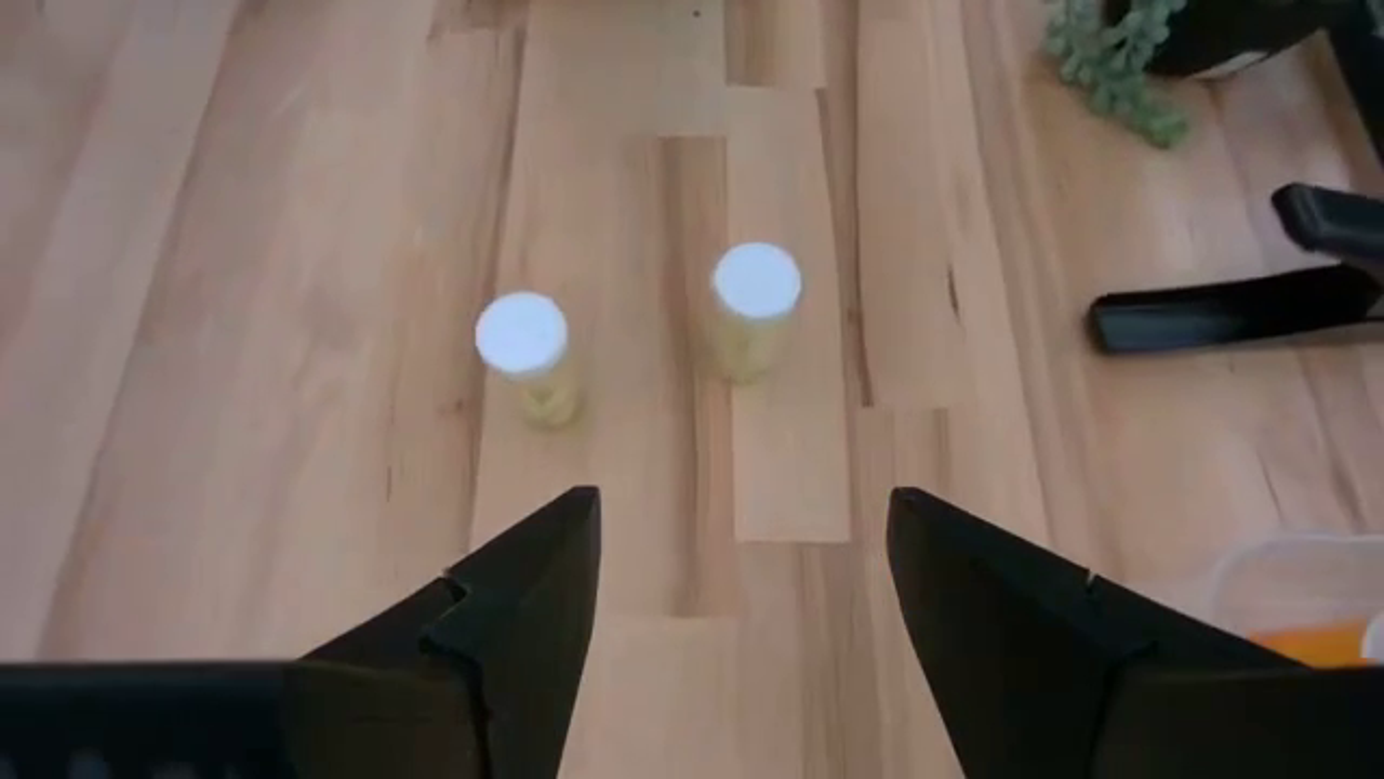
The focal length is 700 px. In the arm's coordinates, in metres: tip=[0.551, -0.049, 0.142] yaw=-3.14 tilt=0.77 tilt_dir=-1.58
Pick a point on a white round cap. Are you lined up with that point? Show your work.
White round cap: pixel (757, 280)
Where the gripper would land if lowered vertically: (718, 614)
Gap right in the picture ≈ 0.010 m
Gap up in the picture ≈ 0.091 m
Picture right, in the arm's axes = (cos(yaw), sin(yaw)) = (cos(-3.14), sin(-3.14)) = (-1.000, -0.002)
Picture up, in the arm's axes = (-sin(yaw), cos(yaw)) = (0.002, -1.000)
Move = gap right × picture right + gap up × picture up = 0.010 × (-1.000, -0.002) + 0.091 × (0.002, -1.000) = (-0.010, -0.091) m
Goal = tip + move = (0.551, -0.049) + (-0.010, -0.091) = (0.541, -0.140) m
Length of the move = √((-0.010)² + (-0.091)²) = 0.092 m
Lined up (within 0.02 m)? 0.092 ≥ 0.02, so no
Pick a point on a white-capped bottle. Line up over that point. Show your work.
White-capped bottle: pixel (522, 325)
Where the gripper would land if lowered vertically: (718, 614)
Gap right in the picture ≈ -0.060 m
Gap up in the picture ≈ 0.074 m
Picture right, in the arm's axes = (cos(yaw), sin(yaw)) = (cos(-3.14), sin(-3.14)) = (-1.000, -0.002)
Picture up, in the arm's axes = (-sin(yaw), cos(yaw)) = (0.002, -1.000)
Move = gap right × picture right + gap up × picture up = -0.060 × (-1.000, -0.002) + 0.074 × (0.002, -1.000) = (0.060, -0.074) m
Goal = tip + move = (0.551, -0.049) + (0.060, -0.074) = (0.611, -0.123) m
Length of the move = √(0.060² + (-0.074)²) = 0.095 m
Lined up before the move (within 0.02 m)? 0.095 ≥ 0.02, so no
